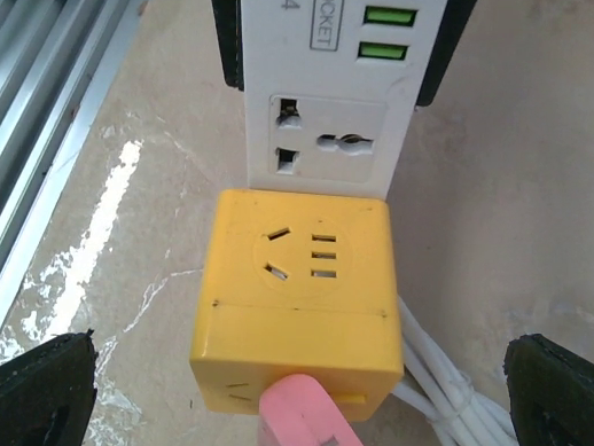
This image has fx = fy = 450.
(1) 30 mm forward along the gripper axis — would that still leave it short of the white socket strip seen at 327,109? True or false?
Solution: True
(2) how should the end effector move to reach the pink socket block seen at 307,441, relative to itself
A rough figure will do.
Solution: Right: 2 mm, down: 24 mm and back: 1 mm
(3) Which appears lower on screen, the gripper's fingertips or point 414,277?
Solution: The gripper's fingertips
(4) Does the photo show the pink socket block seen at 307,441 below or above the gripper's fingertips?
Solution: Below
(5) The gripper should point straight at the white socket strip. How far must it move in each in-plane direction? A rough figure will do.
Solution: Right: 8 mm and up: 40 mm
